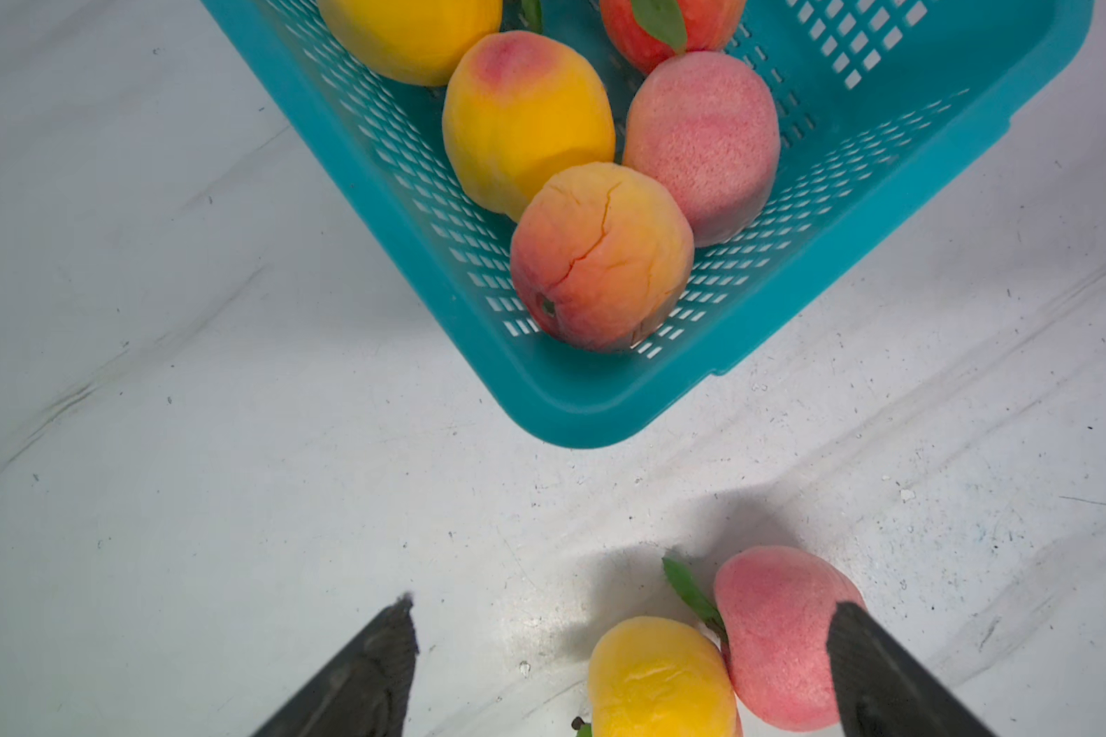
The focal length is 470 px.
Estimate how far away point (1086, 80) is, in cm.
27.8
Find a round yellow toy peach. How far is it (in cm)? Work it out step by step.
Location: (526, 103)
Endpoints: (450, 162), (593, 69)
Span in the image = √((593 − 450)² + (162 − 69)²) = 171 px
Real span ≈ 7.1 cm
Depth = focal length × real span ÷ span in the image = 470 × 7.1 ÷ 171 = 19.5 cm
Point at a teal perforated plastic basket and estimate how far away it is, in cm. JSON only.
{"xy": [903, 38], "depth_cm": 22.5}
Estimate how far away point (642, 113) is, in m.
0.20
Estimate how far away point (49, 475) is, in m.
0.24
